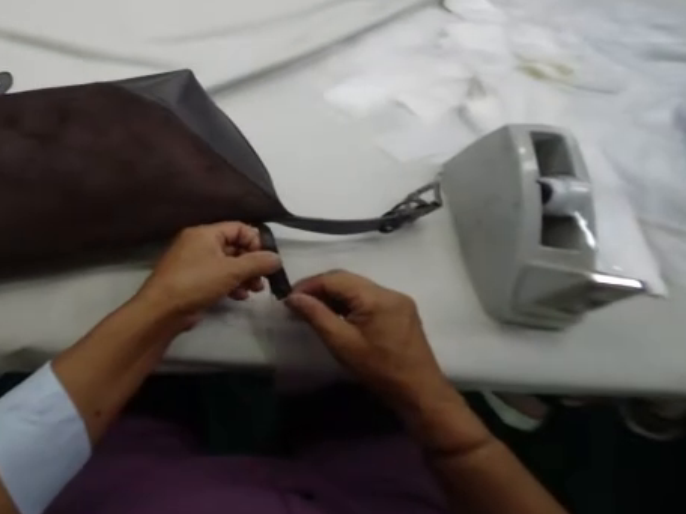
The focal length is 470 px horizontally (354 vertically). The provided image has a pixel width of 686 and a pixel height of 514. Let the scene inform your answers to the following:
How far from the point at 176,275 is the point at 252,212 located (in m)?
0.108

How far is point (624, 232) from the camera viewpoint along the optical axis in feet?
2.005

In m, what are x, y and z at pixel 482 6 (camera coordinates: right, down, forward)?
(0.230, -0.518, 0.772)

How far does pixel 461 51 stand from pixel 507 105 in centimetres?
13.6

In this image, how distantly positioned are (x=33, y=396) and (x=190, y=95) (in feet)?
1.023

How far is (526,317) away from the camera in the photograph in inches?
20.16

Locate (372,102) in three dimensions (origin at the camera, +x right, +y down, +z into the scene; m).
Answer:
(0.046, -0.249, 0.602)

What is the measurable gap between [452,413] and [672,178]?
0.490 meters

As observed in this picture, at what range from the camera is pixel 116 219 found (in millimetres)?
345

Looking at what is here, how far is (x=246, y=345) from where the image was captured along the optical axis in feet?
1.385

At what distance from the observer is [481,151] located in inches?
21.85

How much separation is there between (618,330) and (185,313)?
0.382m

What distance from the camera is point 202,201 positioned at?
0.371m

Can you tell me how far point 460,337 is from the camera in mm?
508

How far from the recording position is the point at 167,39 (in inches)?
21.49

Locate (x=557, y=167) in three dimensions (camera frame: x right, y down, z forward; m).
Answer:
(0.184, -0.113, 0.517)

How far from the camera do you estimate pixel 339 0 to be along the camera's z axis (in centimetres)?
67.5

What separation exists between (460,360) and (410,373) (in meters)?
0.132
